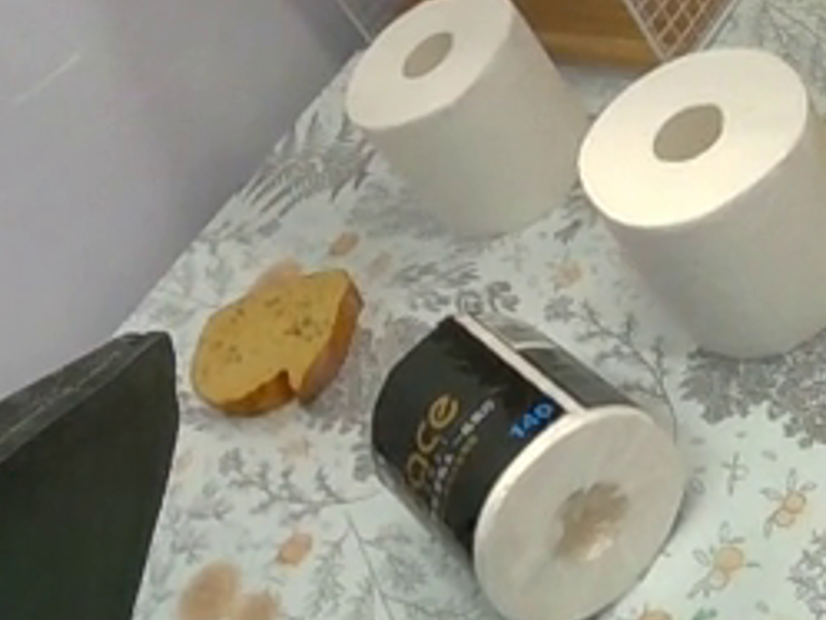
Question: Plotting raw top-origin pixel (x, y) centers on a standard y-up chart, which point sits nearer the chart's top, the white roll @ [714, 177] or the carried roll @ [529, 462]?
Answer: the carried roll

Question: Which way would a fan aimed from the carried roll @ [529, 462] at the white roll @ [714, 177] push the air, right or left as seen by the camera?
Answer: right

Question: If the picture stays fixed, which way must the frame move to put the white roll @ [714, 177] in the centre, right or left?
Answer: right

